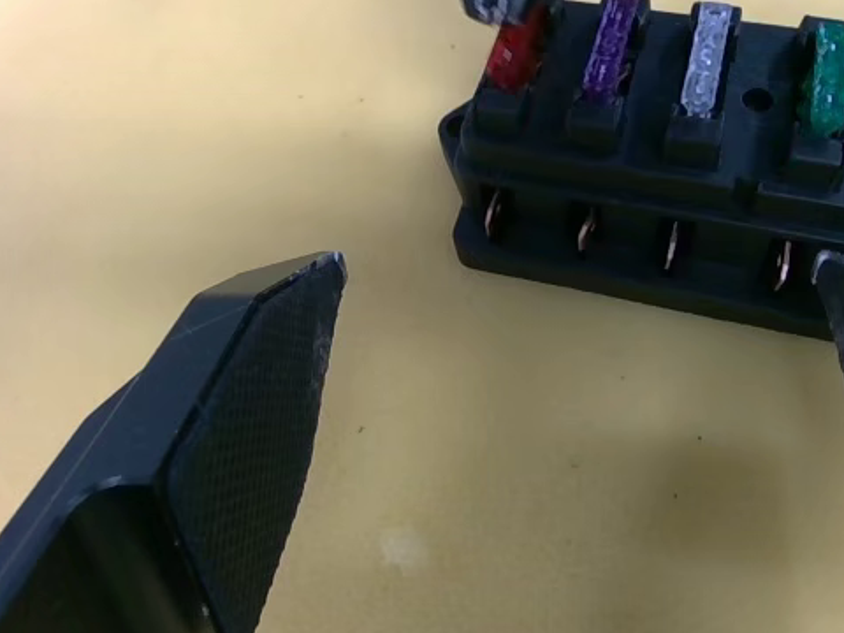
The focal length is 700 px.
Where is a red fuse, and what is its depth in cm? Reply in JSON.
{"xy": [512, 62], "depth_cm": 11.0}
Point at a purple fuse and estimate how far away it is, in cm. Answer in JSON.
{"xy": [603, 76], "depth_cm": 10.5}
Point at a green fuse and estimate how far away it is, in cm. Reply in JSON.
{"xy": [825, 90], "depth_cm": 10.2}
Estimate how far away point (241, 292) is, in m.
0.076
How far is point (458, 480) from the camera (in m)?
0.112
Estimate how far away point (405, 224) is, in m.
0.139
